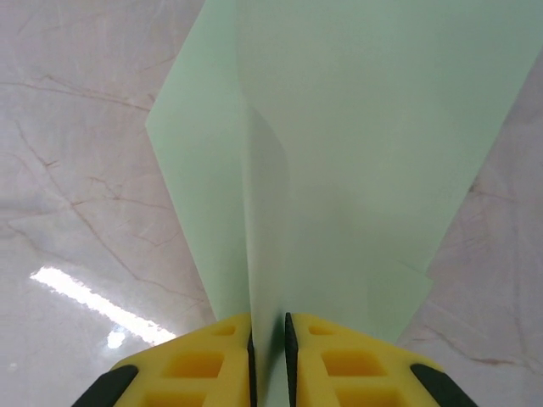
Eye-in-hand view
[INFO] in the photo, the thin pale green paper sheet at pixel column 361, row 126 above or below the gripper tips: above
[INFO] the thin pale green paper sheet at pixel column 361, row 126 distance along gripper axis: 1.2 inches
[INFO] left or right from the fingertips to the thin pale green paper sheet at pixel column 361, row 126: right
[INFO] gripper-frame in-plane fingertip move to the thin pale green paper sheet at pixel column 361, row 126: right 1.0 inches / up 2.0 inches
